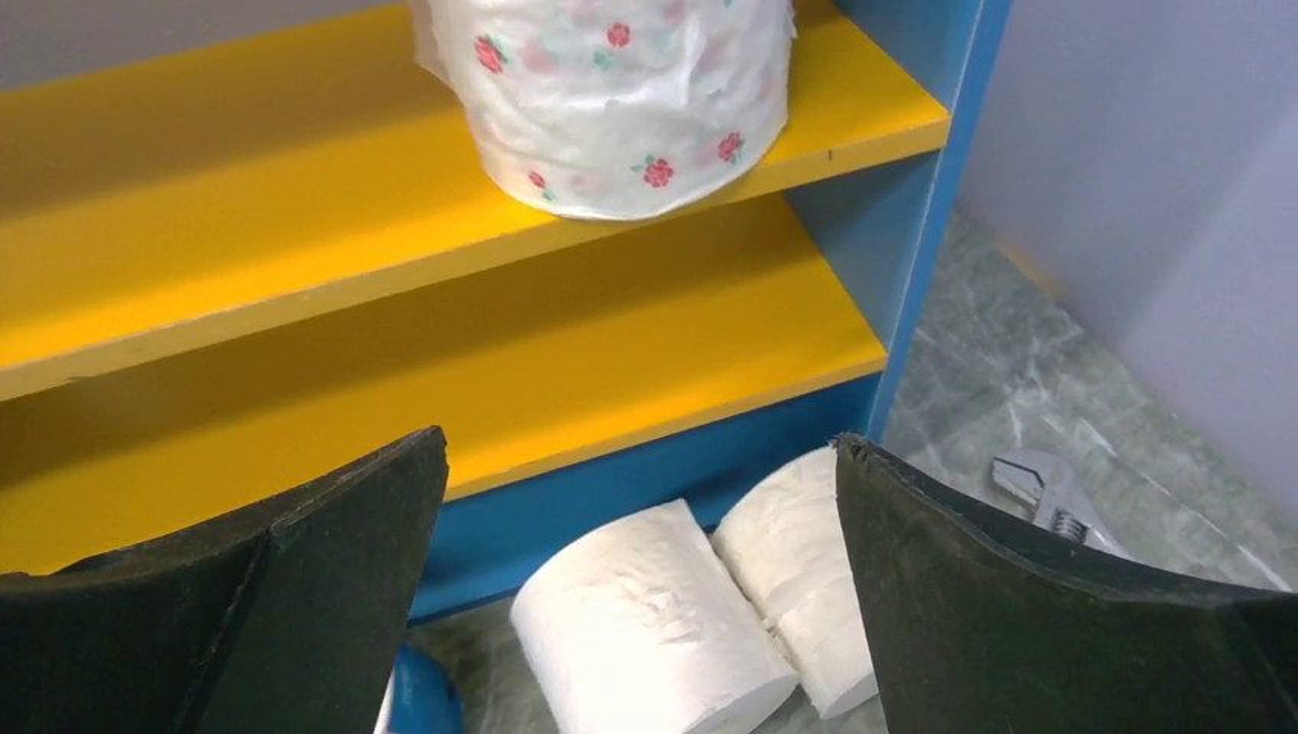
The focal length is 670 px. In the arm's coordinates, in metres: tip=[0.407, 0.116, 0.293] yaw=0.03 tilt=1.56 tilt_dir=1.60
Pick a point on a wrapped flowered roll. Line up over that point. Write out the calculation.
Wrapped flowered roll: pixel (605, 92)
Where the gripper would land: (706, 665)
Error right in the image ≈ -0.004 m
Error up in the image ≈ 0.090 m
Image right, in the arm's axes = (cos(yaw), sin(yaw)) = (cos(0.03), sin(0.03)) = (1.000, 0.030)
Image up, in the arm's axes = (-sin(yaw), cos(yaw)) = (-0.030, 1.000)
Move = error right × image right + error up × image up = -0.004 × (1.000, 0.030) + 0.090 × (-0.030, 1.000) = (-0.007, 0.090) m
Goal = tip + move = (0.407, 0.116) + (-0.007, 0.090) = (0.400, 0.206) m
Length of the move = √((-0.007)² + 0.090²) = 0.090 m
Lined up before the move (within 0.02 m)? 0.090 ≥ 0.02, so no
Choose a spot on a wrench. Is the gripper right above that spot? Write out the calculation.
Wrench: pixel (1049, 497)
Where the gripper would land: (706, 665)
Error right in the image ≈ 0.211 m
Error up in the image ≈ 0.117 m
Image right, in the arm's axes = (cos(yaw), sin(yaw)) = (cos(0.03), sin(0.03)) = (1.000, 0.030)
Image up, in the arm's axes = (-sin(yaw), cos(yaw)) = (-0.030, 1.000)
Move = error right × image right + error up × image up = 0.211 × (1.000, 0.030) + 0.117 × (-0.030, 1.000) = (0.207, 0.123) m
Goal = tip + move = (0.407, 0.116) + (0.207, 0.123) = (0.614, 0.239) m
Length of the move = √(0.207² + 0.123²) = 0.241 m
Lined up (within 0.02 m)? 0.241 ≥ 0.02, so no
